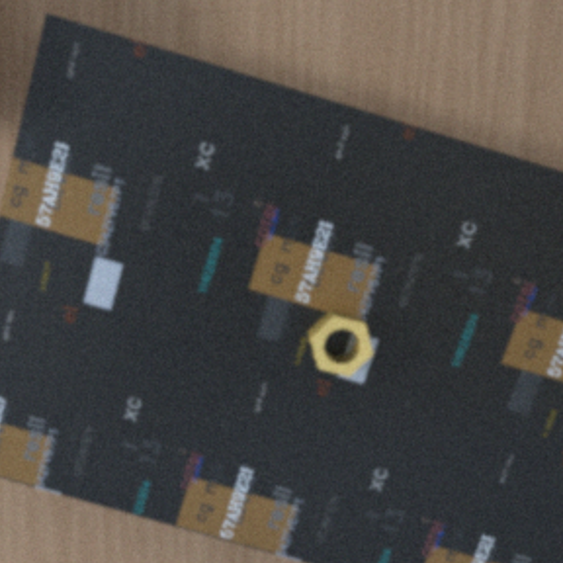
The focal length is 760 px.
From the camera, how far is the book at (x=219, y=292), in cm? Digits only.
22.1
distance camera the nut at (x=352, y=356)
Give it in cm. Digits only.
22.0
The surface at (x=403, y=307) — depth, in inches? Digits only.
8.8
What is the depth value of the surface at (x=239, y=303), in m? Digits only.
0.222
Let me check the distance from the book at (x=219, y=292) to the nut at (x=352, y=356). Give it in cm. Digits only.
4.3
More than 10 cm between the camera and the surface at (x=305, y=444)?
yes
